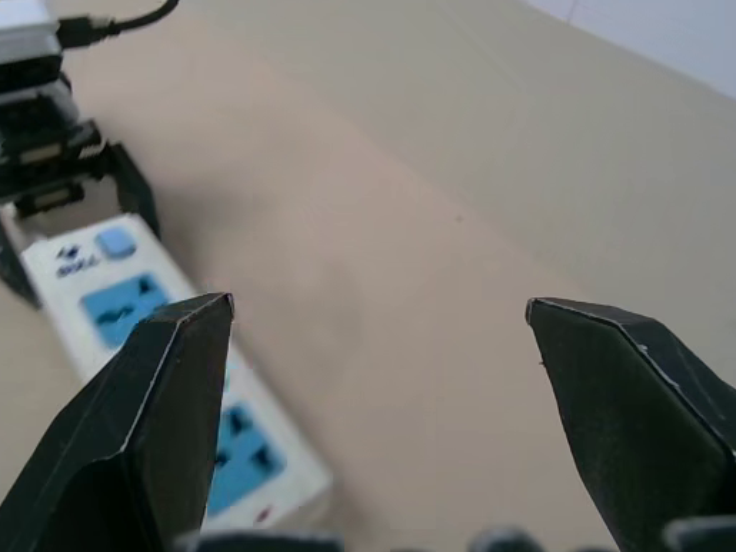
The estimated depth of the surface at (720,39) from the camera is 0.588 m.
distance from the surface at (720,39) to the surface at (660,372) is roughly 0.666 m
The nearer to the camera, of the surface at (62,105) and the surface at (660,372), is the surface at (660,372).
